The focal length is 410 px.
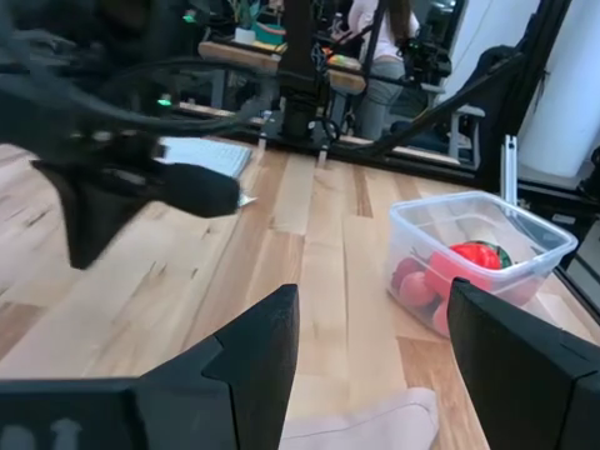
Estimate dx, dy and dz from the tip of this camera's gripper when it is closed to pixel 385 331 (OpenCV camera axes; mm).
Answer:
(55, 72, 234)

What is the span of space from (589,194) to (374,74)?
5.028 feet

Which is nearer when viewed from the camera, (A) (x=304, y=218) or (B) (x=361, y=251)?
(B) (x=361, y=251)

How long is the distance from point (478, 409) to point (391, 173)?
0.67m

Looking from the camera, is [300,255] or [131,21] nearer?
[131,21]

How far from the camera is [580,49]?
3.70 metres

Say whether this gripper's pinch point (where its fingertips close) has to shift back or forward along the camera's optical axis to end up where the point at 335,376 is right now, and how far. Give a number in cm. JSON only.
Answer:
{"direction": "forward", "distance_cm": 18.2}

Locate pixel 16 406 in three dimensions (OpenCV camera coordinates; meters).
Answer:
(-0.025, 0.016, 0.038)

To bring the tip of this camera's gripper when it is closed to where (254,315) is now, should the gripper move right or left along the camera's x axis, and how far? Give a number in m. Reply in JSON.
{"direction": "left", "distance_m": 0.029}

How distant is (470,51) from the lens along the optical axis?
12.650 feet

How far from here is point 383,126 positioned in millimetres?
2275

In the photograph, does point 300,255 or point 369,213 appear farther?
point 369,213

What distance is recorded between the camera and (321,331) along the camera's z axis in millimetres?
330

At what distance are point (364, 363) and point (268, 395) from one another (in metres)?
0.25

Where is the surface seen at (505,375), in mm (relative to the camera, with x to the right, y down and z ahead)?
(39, 29, 73)

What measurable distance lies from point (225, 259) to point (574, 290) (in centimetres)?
41.2

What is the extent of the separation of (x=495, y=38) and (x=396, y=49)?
2355 mm

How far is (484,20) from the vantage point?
3728 millimetres

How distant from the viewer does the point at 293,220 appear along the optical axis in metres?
0.49

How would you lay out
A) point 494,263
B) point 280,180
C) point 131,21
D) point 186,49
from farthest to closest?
point 280,180 > point 494,263 > point 186,49 > point 131,21

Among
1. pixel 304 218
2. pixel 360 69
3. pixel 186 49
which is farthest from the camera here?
pixel 360 69

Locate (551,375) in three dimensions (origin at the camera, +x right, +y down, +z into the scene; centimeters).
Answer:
(3.9, 2.3, 5.9)

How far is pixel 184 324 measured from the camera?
0.31 metres

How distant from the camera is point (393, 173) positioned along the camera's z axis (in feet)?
2.40

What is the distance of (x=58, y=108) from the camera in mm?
228

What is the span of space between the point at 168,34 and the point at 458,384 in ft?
1.05

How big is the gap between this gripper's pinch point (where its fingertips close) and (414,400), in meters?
0.21
